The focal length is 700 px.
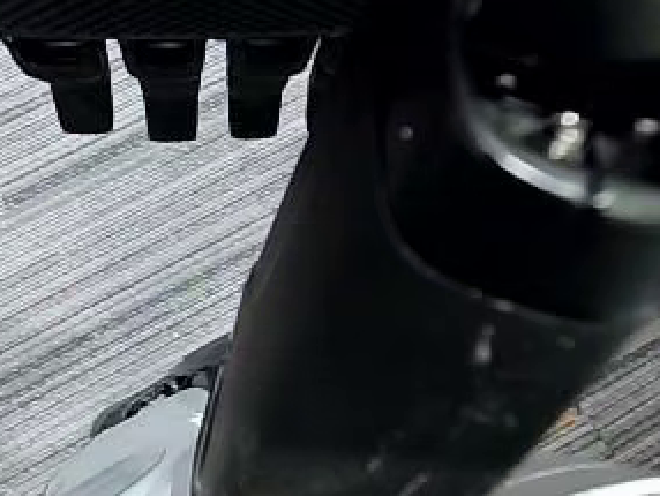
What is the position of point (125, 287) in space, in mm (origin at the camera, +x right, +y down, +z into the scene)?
(-173, 34, 578)

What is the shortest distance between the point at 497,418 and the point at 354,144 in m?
0.03

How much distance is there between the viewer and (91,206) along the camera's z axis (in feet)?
1.91

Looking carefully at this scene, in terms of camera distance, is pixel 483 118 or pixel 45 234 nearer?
pixel 483 118

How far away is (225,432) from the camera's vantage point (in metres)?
0.09

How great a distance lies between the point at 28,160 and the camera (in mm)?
578

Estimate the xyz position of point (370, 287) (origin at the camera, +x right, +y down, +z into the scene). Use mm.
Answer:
(3, 3, 62)

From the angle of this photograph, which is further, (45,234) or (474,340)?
(45,234)

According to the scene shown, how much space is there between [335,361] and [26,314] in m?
0.56

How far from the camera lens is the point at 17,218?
1.867 feet

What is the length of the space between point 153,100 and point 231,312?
1.499 feet

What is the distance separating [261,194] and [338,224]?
556 mm

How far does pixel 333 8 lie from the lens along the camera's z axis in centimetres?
6.9

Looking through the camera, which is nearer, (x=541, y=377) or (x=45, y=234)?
(x=541, y=377)

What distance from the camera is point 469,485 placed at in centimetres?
7.3

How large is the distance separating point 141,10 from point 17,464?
56.3cm

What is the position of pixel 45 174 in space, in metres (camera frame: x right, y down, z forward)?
(-0.247, -0.064, 0.579)

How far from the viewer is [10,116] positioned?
1.907 ft

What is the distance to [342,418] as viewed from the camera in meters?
0.07

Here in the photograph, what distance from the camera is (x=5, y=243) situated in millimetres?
564

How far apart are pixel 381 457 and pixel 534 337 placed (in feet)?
0.08
